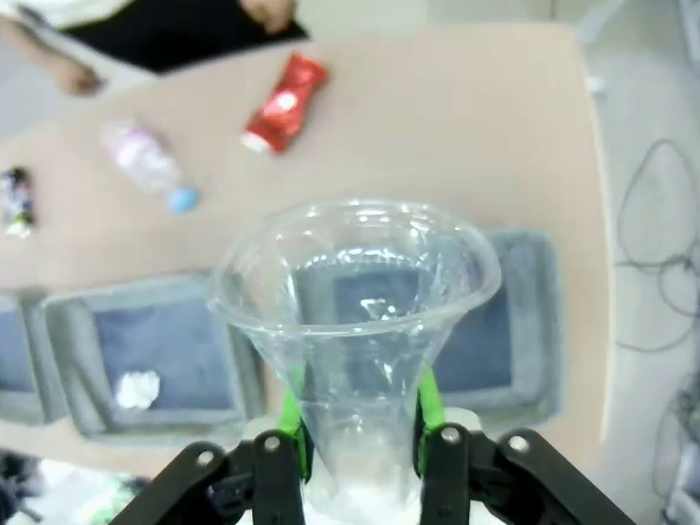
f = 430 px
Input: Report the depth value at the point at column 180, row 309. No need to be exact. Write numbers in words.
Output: Fifty-five centimetres
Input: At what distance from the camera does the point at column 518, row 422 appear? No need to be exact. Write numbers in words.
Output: Forty-five centimetres
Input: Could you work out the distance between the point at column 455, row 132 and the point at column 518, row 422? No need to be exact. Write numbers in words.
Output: Thirty-five centimetres
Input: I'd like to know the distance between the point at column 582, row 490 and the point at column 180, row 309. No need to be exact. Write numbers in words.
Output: Fifty-four centimetres
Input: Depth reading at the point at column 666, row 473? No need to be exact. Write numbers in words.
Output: One hundred twenty-nine centimetres
